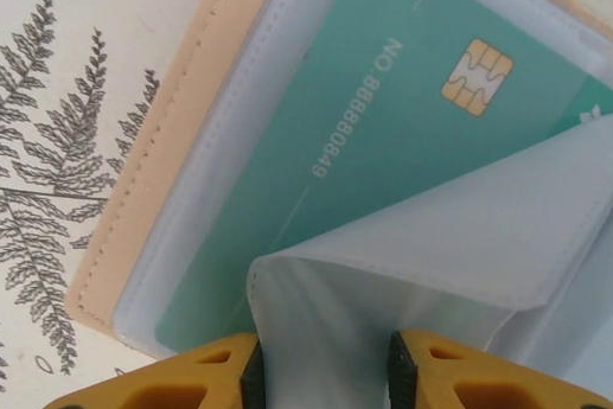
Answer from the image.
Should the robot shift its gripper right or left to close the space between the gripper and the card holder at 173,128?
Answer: left
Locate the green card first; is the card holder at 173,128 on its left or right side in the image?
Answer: left
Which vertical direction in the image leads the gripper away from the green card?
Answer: down
